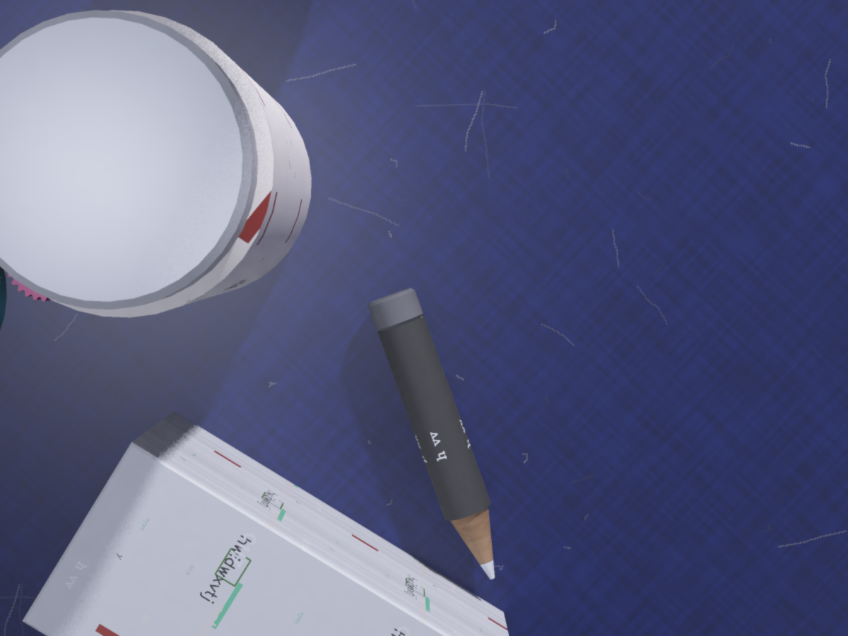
> What is the direct line distance between the marker near (x=435, y=420) and the jar near (x=140, y=166) in cm? Number only.
16.3
> I'd like the real length of the marker near (x=435, y=420), please. (Unit: cm) Number only.
10.3
> Give your best guess for how wide the marker near (x=435, y=420) is. (Unit: cm) Number only.
1.6
> Compare the depth of the jar near (x=140, y=166) and the marker near (x=435, y=420). Which is farther?
marker
